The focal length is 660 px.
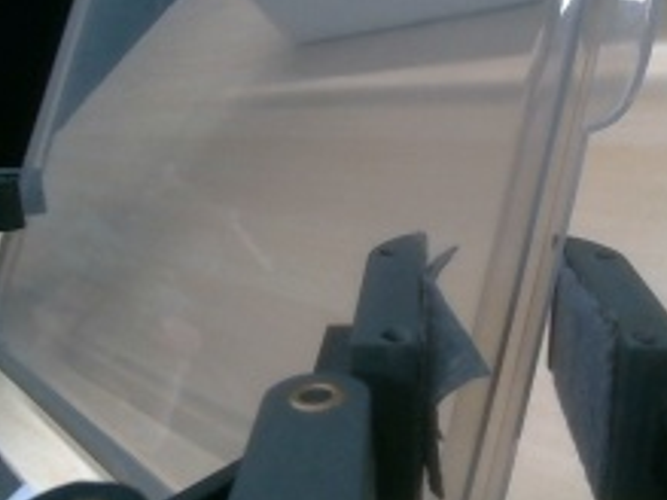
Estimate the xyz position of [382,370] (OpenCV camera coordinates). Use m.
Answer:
(0.006, 0.014, 0.075)

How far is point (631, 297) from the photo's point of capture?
8.0 cm

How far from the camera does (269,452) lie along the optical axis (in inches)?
2.50

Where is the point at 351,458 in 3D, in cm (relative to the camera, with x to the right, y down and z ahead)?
(0.2, 1.9, 6.2)

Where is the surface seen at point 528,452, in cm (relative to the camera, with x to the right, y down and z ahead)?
(5.0, 5.2, 16.4)

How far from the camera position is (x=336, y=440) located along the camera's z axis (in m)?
0.06

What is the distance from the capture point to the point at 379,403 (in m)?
0.08

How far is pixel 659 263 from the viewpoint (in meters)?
0.17

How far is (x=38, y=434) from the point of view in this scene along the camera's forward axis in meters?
0.31

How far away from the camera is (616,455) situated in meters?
0.07

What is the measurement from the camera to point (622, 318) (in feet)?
0.25

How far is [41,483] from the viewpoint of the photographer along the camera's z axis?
28.6cm
